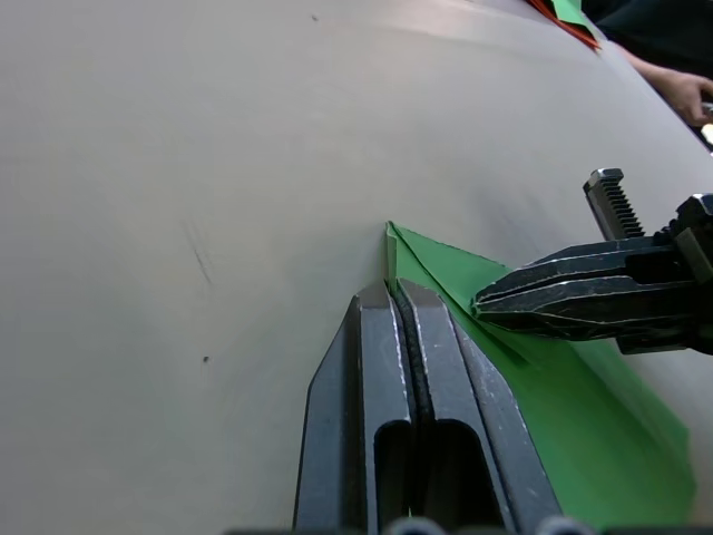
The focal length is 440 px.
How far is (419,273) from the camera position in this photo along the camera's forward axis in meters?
0.150

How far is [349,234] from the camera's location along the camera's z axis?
0.144 metres

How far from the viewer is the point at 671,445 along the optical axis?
165mm

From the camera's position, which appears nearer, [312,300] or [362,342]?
[362,342]

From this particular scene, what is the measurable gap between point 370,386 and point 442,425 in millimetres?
11

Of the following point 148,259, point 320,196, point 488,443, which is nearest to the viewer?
point 488,443

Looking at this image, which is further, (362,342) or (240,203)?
(240,203)

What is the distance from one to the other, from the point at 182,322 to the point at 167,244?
0.022 m

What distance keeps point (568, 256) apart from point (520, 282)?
0.067 feet

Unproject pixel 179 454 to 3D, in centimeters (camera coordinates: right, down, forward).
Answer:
(-3.6, 3.9, 9.0)

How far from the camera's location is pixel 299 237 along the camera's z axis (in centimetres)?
13.3

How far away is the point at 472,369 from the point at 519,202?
6.36 inches

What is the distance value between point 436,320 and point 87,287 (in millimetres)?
78

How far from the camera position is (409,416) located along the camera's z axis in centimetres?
6.1

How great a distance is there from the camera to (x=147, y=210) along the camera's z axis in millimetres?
114

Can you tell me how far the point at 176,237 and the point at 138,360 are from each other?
0.111 feet

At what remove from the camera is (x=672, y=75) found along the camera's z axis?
663mm

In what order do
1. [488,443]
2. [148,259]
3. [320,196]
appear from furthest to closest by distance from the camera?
[320,196]
[148,259]
[488,443]

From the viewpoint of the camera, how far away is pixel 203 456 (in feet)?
0.299

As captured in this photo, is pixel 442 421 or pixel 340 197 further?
pixel 340 197

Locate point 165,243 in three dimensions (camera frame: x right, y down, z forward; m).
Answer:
(-0.049, -0.006, 0.112)

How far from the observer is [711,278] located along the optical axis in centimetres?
14.2

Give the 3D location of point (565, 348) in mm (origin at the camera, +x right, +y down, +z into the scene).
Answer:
(78, 31, 163)
